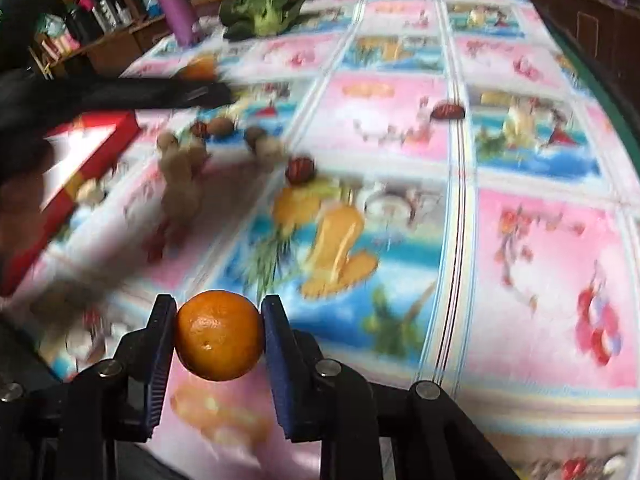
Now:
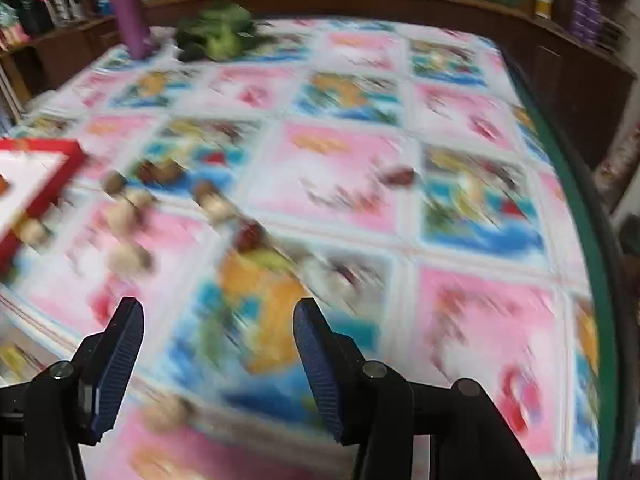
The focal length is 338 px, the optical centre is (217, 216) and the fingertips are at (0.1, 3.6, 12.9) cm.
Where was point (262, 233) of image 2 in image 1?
[316, 168]
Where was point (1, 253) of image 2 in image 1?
[57, 216]
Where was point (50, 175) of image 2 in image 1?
[106, 142]
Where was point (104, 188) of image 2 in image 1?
[159, 147]
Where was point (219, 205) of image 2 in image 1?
[272, 148]
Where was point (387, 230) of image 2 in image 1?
[441, 159]
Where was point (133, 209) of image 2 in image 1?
[188, 161]
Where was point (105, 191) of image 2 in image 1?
[161, 149]
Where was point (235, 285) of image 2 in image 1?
[289, 216]
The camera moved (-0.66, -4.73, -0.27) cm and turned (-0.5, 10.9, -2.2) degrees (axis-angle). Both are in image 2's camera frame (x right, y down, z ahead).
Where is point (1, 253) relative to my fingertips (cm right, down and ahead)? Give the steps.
Same point in image 1: (57, 216)
Lens distortion: too large to triangulate
Depth by eye: about 26.4 cm
Right of the camera: about -20.0 cm
Down from the camera: about 3.4 cm
Offset = (right, down, depth) - fingertips = (-20.0, 3.4, 26.4) - (0.1, 3.6, 12.9) = (-20.1, -0.2, 13.5) cm
Between the fingers? no
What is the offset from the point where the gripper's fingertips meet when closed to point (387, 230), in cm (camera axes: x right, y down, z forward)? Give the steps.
Same point in image 1: (441, 159)
Lens distortion: too large to triangulate
Depth by eye: about 22.4 cm
Right of the camera: about 12.3 cm
Down from the camera: about 1.0 cm
Offset = (right, down, depth) - fingertips = (12.3, 1.0, 22.4) - (0.1, 3.6, 12.9) = (12.2, -2.6, 9.5) cm
Between the fingers? no
